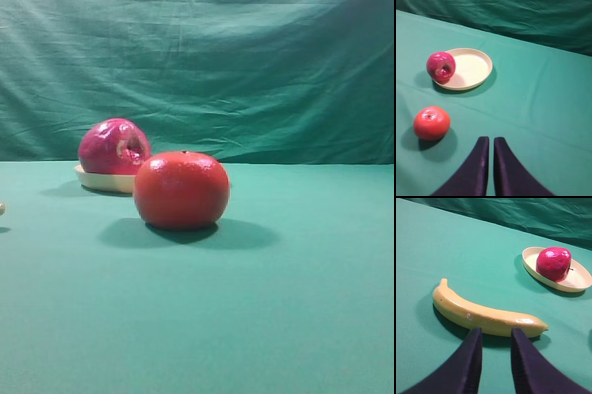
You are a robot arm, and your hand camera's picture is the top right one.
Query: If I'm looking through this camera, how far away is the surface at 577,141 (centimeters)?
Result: 45.6 centimeters.
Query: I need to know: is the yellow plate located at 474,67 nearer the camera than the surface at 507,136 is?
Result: No.
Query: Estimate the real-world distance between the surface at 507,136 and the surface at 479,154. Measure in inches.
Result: 14.6 inches.
